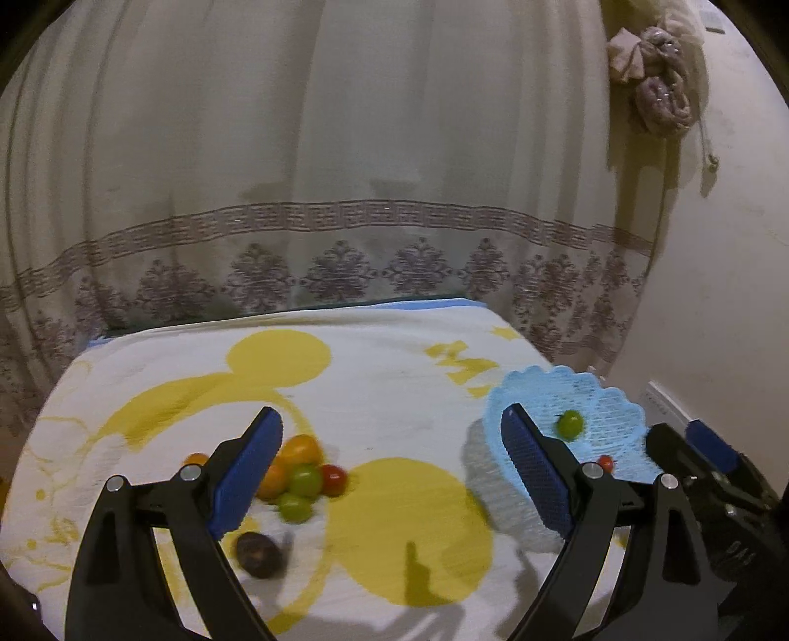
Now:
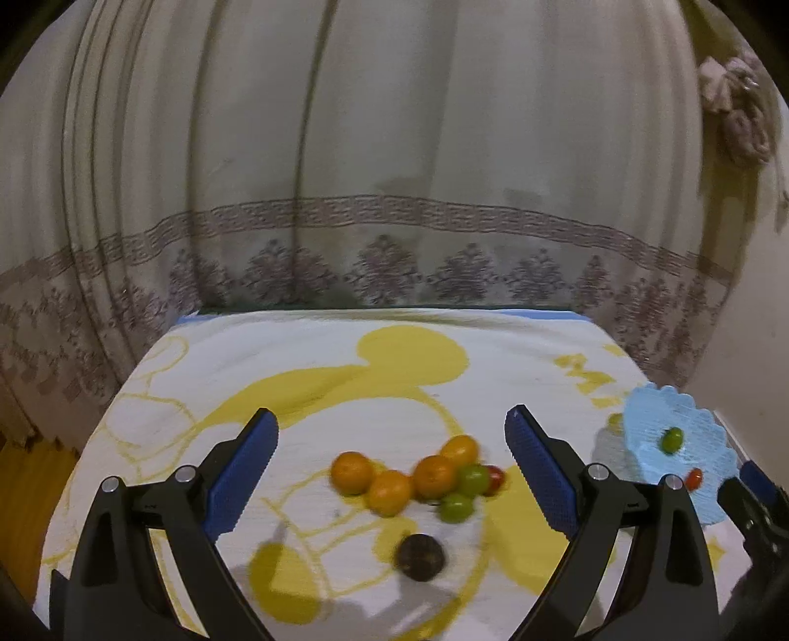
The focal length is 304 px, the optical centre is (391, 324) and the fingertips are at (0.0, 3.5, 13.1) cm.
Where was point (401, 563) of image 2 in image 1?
[240, 560]
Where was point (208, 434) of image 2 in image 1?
[100, 445]
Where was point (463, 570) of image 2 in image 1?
[305, 571]
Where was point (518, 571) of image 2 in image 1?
[364, 574]
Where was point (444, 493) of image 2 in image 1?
[277, 493]
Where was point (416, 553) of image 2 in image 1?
[247, 550]
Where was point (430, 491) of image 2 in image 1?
[262, 490]
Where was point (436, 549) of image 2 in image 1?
[269, 547]
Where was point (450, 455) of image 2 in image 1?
[288, 455]
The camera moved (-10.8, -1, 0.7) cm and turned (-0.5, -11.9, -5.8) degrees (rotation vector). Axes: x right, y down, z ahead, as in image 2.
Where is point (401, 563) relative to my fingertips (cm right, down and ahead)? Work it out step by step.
Same point in image 1: (240, 560)
Lens distortion: too large to triangulate
Depth ≈ 17.1 cm
Right of the camera ≈ 0.8 cm
Down from the camera ≈ 17.5 cm
Offset = (right, down, depth) − fingertips = (0.8, 17.5, 17.1) − (0.0, 3.5, 13.1) = (0.8, 14.0, 4.0) cm
Between the fingers? no
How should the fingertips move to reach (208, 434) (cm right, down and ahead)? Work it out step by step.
Same point in image 1: (100, 445)
Lens distortion: too large to triangulate
Depth ≈ 26.3 cm
Right of the camera ≈ -19.3 cm
Down from the camera ≈ 11.6 cm
Offset = (right, down, depth) − fingertips = (-19.3, 11.6, 26.3) − (0.0, 3.5, 13.1) = (-19.3, 8.1, 13.2) cm
Between the fingers? no
